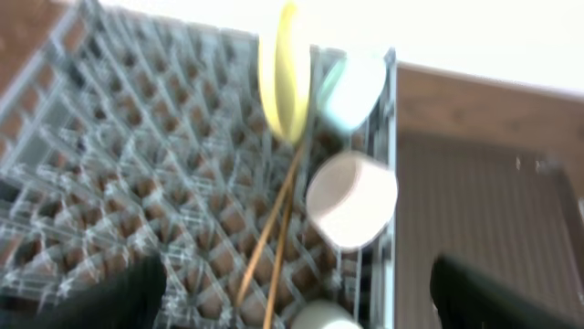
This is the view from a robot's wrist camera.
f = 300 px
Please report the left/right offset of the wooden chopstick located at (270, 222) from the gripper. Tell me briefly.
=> It's 3.2 cm left.
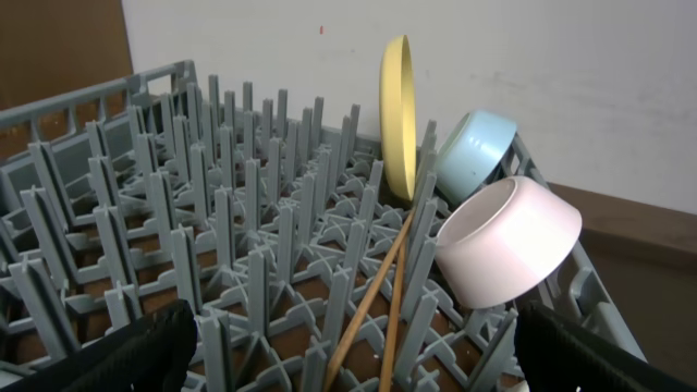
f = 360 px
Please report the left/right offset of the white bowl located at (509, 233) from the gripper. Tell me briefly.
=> It's 10.9 cm right.
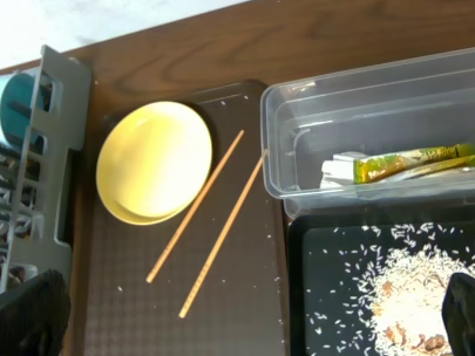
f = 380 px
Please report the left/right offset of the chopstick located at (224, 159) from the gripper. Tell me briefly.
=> It's 3.9 cm left.
